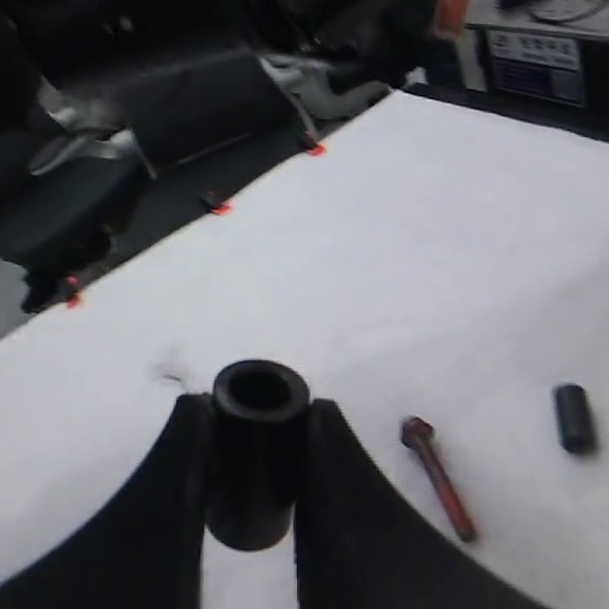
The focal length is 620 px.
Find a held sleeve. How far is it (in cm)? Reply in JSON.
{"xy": [255, 449], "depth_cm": 10.4}
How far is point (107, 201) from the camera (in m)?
1.44
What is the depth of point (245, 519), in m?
0.11
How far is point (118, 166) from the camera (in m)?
1.50
